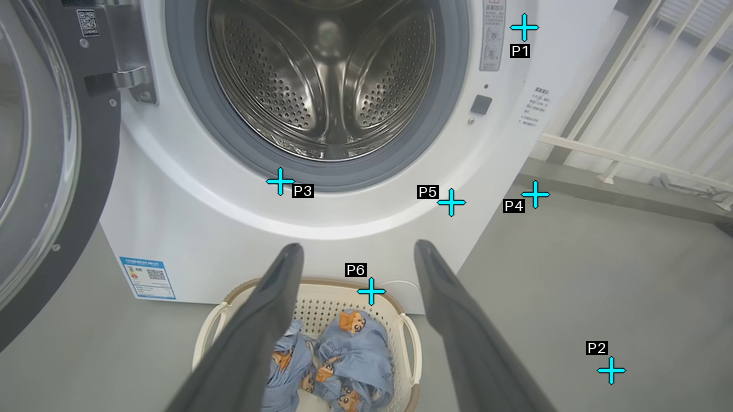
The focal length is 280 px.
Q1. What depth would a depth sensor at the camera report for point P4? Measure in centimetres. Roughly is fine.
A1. 122

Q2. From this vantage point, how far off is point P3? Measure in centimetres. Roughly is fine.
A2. 38

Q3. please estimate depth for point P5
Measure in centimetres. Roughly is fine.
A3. 42

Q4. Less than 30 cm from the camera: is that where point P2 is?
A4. No

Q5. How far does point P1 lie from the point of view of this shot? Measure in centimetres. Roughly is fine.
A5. 29

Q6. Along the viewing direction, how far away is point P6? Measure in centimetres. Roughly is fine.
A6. 48

